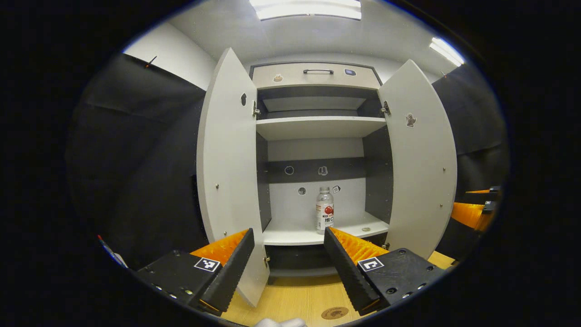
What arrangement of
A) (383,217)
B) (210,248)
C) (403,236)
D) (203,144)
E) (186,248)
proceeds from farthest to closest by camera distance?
(186,248)
(383,217)
(403,236)
(203,144)
(210,248)

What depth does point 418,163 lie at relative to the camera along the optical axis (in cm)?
28.8

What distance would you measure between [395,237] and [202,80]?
2.020 metres

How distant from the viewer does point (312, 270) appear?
17.74 inches

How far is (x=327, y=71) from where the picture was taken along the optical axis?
41.8cm

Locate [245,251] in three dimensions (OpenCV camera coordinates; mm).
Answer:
(-47, 96, 117)

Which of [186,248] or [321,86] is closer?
[321,86]

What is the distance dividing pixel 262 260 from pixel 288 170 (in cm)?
44.5

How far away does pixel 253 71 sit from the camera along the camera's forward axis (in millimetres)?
429

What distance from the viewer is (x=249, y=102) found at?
0.362 m

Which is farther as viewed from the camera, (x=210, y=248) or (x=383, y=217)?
(x=383, y=217)

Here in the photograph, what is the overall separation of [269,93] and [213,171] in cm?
41.5

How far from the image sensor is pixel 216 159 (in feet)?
0.689

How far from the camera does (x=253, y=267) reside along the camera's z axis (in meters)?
0.281

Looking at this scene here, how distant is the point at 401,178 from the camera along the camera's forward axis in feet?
1.215

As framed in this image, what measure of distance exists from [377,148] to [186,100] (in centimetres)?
111.7

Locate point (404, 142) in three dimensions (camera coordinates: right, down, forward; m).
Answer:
(0.333, -0.082, 0.344)

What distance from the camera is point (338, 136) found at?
2.104 feet

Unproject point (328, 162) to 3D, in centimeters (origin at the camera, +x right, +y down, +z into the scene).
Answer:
(16.3, -2.1, 67.5)

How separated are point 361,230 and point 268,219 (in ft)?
1.288

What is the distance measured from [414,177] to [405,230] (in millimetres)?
194

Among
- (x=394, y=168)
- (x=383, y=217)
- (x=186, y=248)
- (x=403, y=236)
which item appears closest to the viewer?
(x=403, y=236)

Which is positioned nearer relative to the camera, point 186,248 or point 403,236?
point 403,236
